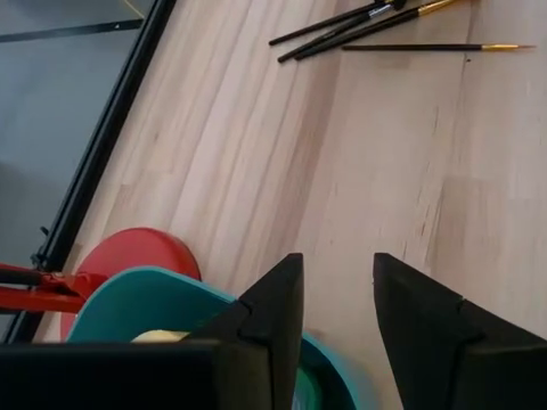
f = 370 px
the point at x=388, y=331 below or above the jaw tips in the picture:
below
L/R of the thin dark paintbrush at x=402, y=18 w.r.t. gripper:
right
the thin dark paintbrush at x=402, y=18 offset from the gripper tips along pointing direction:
30 cm
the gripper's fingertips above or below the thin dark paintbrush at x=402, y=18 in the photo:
below
